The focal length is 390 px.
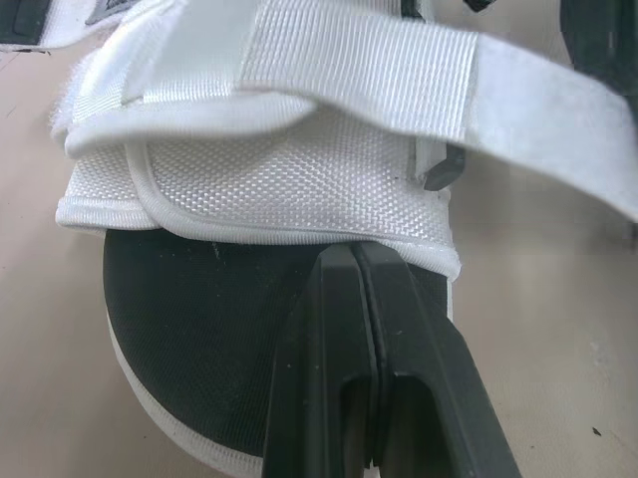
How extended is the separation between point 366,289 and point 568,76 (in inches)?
2.38

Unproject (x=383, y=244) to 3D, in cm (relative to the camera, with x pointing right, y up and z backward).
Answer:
(1.3, -0.1, -8.3)

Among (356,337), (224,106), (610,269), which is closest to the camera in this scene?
(356,337)

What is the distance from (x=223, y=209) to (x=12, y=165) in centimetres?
16.6

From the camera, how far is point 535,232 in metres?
0.124

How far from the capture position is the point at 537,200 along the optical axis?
131mm

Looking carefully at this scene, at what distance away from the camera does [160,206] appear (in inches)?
3.60

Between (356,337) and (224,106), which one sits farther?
(224,106)

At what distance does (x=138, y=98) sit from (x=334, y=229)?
0.059 meters

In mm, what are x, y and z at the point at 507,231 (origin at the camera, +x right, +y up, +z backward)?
(60, 2, -125)

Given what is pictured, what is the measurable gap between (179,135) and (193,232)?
0.022 meters

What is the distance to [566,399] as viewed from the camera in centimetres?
9.4

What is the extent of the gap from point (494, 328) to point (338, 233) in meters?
0.052

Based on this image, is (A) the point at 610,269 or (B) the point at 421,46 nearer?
(B) the point at 421,46

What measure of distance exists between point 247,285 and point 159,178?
0.033 m

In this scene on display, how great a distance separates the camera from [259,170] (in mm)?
90

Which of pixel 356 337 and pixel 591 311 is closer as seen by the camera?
pixel 356 337

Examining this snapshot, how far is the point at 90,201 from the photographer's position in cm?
10.5

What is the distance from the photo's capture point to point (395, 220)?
93 mm

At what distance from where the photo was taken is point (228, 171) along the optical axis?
0.296 feet

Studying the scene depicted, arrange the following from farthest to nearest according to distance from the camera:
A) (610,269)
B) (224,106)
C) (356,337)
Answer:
(610,269) > (224,106) > (356,337)

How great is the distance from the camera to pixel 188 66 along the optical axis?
0.300 feet

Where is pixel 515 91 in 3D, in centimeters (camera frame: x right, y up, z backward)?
(3.8, 2.9, -7.7)
